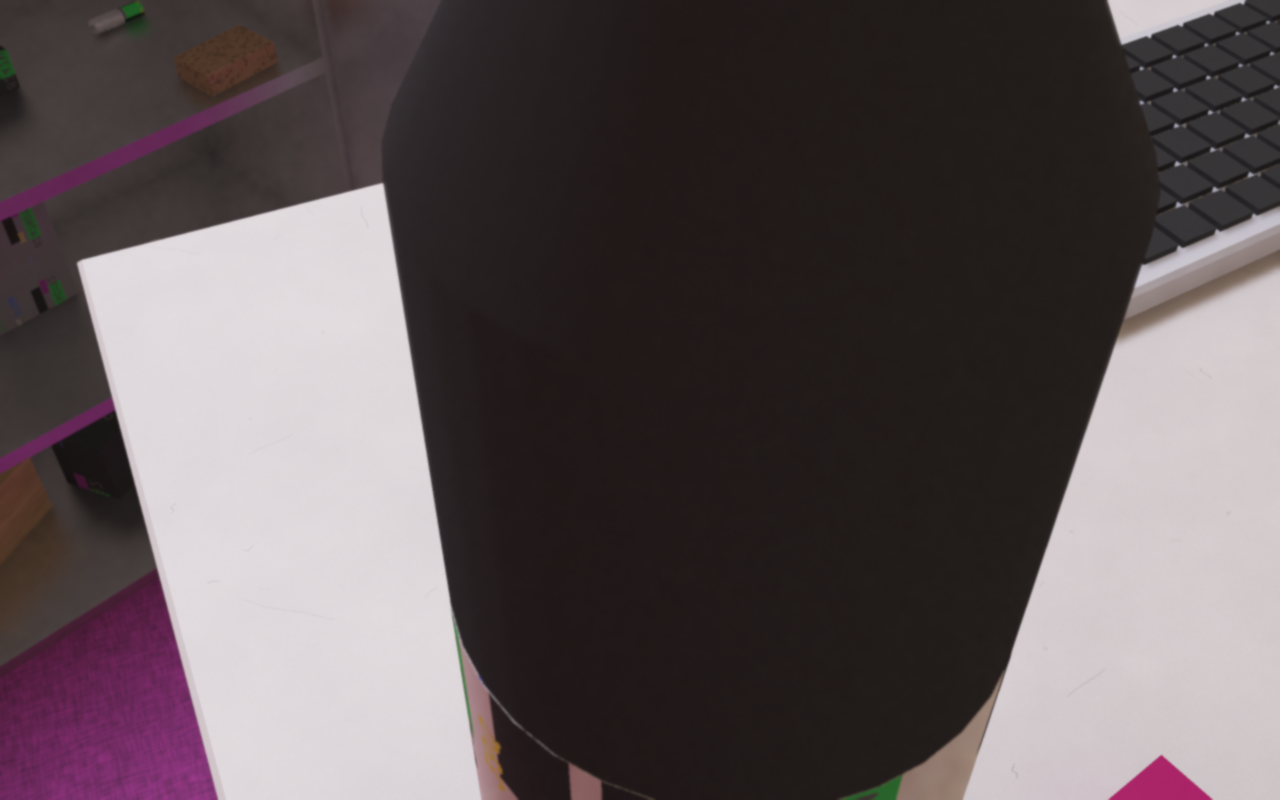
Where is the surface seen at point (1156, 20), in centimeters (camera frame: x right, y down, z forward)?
(23.9, -17.5, 63.1)

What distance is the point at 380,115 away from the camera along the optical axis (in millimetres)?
1249

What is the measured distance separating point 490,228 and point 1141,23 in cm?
57.6

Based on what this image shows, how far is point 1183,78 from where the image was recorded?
56.5 centimetres

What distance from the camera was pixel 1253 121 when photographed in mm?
542

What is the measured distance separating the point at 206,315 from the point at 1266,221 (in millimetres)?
386

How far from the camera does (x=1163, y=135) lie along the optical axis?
1.756ft

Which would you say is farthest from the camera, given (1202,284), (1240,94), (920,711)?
(1240,94)

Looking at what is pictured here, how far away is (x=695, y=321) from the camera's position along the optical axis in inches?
4.93

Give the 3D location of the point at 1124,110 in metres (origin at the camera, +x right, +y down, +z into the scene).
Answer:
(0.049, -0.030, 0.139)

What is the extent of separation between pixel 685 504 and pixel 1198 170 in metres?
0.45

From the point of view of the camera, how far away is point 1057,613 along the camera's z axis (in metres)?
0.39

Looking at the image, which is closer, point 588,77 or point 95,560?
point 588,77

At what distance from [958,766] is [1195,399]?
295 millimetres

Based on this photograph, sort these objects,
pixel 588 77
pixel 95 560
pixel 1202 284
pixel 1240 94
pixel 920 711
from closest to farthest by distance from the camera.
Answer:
pixel 588 77 → pixel 920 711 → pixel 1202 284 → pixel 1240 94 → pixel 95 560

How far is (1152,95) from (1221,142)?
0.04 meters

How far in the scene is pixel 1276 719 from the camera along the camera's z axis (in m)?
0.37

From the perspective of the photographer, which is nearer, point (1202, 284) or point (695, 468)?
point (695, 468)

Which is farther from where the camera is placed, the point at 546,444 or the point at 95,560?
the point at 95,560

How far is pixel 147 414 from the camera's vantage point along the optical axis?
45.0 centimetres

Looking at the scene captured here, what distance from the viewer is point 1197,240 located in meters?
0.49

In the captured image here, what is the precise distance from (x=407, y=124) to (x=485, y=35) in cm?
1.8

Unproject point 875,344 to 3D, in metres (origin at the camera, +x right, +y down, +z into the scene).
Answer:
(0.022, -0.005, 0.126)
